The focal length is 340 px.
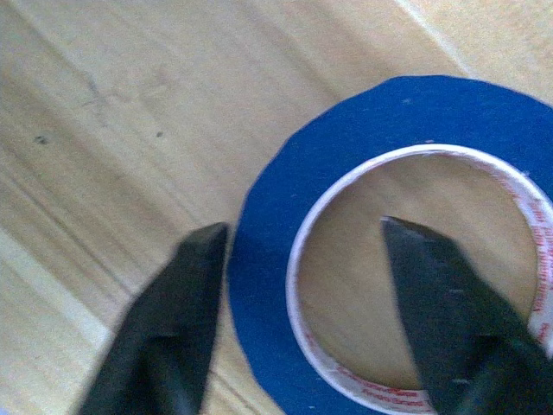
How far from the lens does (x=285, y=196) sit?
0.099 metres

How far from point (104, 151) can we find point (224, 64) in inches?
1.92

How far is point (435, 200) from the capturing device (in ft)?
0.339

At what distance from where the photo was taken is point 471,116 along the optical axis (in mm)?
98

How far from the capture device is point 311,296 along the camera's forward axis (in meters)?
0.112

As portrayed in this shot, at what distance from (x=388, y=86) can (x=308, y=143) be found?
30mm

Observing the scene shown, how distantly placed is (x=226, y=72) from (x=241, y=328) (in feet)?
0.258

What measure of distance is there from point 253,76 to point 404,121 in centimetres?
4.8

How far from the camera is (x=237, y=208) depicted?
0.110 meters

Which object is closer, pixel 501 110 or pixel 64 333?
pixel 501 110

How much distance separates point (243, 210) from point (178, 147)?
0.032 meters

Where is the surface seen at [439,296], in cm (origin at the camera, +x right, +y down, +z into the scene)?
(3.3, 1.8, 6.8)

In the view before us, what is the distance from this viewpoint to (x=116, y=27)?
4.21 inches

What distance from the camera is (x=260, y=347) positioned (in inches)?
3.96

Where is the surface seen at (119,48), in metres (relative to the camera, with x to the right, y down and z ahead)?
(-0.049, -0.050, 0.107)

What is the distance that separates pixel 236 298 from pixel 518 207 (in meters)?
0.092

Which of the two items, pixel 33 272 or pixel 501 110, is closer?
pixel 501 110

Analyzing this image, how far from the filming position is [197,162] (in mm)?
111

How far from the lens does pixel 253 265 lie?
0.099 m

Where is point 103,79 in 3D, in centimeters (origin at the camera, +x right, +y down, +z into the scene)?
(-5.5, -4.0, 10.8)
